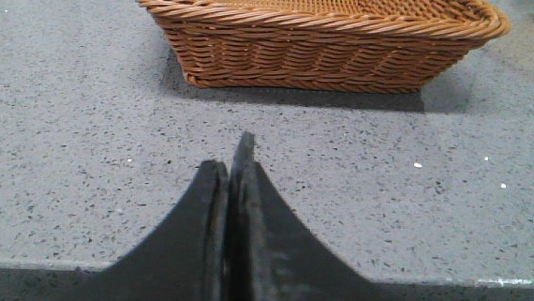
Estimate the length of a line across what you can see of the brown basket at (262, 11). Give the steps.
True span ≈ 23.1 cm
Edge pixels: (140, 4), (503, 14)
Apparent span = √((503 - 140)² + (14 - 4)²) = 363 px
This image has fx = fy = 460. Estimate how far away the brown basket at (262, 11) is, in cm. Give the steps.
Distance = focal length · true span / apparent span = 460 · 23.1 / 363 = 29.3 cm
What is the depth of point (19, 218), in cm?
20.4
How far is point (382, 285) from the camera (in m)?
0.186
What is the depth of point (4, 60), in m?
0.345
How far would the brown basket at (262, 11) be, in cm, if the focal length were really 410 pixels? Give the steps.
Distance = focal length · true span / apparent span = 410 · 23.1 / 363 = 26.1 cm
